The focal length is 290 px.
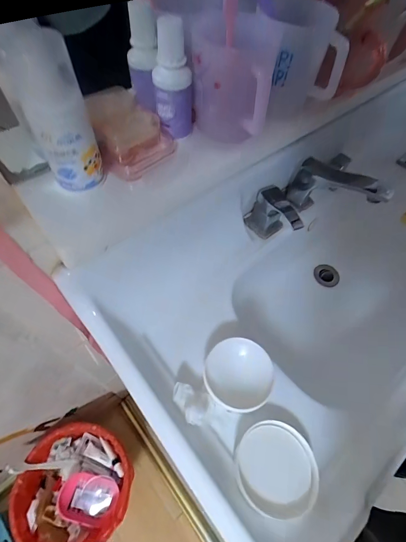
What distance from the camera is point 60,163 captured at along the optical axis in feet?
0.809

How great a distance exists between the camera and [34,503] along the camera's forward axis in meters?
0.751

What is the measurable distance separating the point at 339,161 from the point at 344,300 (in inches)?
13.23

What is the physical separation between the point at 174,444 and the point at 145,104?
15.76 inches

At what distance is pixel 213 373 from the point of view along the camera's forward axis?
0.423 meters

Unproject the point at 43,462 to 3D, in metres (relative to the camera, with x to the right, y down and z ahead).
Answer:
(-0.437, 0.522, 0.805)

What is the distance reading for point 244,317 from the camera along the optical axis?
0.665 metres

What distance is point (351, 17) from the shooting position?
320 mm

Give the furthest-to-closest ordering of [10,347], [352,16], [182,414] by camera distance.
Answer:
[10,347], [182,414], [352,16]

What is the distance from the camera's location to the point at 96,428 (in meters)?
0.842

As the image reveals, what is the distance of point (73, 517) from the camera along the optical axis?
2.510ft

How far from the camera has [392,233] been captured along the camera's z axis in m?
0.691

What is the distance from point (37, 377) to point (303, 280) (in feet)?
2.123

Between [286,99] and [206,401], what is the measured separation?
0.406 meters

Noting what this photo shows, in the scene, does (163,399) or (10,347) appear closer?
(163,399)

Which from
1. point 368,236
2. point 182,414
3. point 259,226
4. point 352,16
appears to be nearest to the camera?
point 352,16

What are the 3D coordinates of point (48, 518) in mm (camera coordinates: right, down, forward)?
(-394, 633, 753)

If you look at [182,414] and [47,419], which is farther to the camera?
[47,419]

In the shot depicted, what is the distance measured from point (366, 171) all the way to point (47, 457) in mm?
1258

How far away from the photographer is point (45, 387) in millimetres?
700

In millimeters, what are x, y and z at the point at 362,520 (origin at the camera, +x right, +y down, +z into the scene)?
(186, 291, 344)

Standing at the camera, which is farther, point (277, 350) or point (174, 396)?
point (277, 350)

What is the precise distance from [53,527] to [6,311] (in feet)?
2.238
